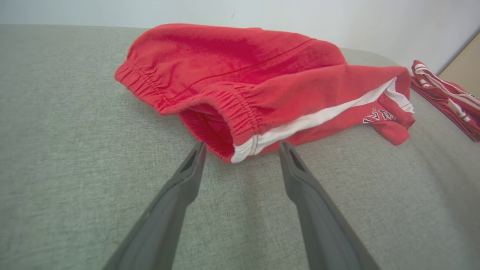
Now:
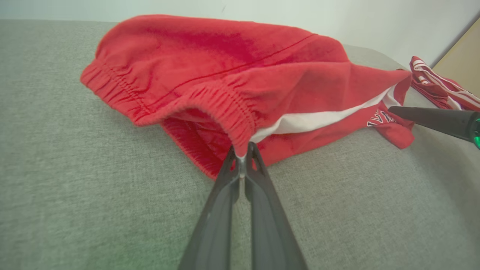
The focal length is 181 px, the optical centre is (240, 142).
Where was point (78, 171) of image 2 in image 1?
[110, 151]
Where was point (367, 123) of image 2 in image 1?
[363, 120]
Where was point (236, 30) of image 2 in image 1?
[243, 36]
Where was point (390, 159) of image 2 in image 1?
[384, 154]
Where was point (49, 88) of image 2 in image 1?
[83, 83]
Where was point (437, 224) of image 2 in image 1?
[427, 214]
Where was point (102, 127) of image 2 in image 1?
[128, 116]
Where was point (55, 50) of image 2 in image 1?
[85, 51]
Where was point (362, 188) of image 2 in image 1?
[356, 177]
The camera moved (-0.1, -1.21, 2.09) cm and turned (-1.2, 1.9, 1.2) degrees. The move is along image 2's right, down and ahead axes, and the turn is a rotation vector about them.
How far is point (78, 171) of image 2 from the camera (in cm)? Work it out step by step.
Match in image 1: (110, 151)
Lens distortion: too large to triangulate
Depth by eye: about 10.5 cm
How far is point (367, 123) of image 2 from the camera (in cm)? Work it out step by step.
Match in image 1: (363, 120)
Lens distortion: small
With the camera's turn undone = (363, 120) rotated by (1.2, -1.9, -1.2) degrees = (354, 114)
Shift in x = 354 - 367 = -13 px
Pixels from centre = 354 - 240 = 114 px
Depth = (focal length * move right - pixels from centre * move ahead) / shift = (181 * (-0.1) - 114 * 2.09) / (-13) = (-18.1 - 238.26) / (-13) = -256.36 / (-13) = 19.7 cm
